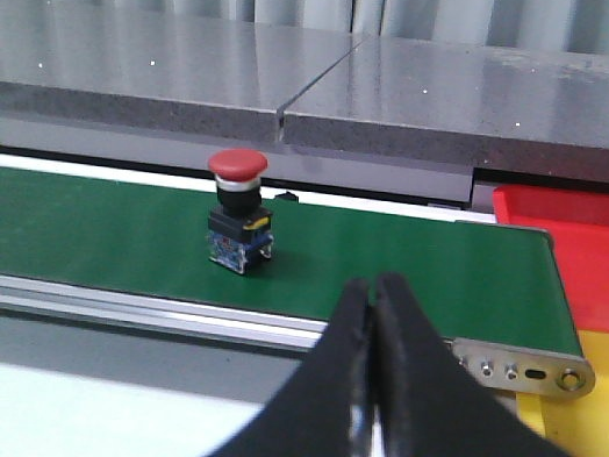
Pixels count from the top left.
How far forward until the jaws are level with the green conveyor belt at x=484, y=281? -> 241 mm.
Side offset from my fingertips to the green conveyor belt at x=484, y=281? -> Right 74 mm.
How far must you still advance to be level with the red button at x=236, y=165? -> 250 mm.
Determine the left-right offset of the red button at x=236, y=165 from the fingertips. -> Left 91 mm.
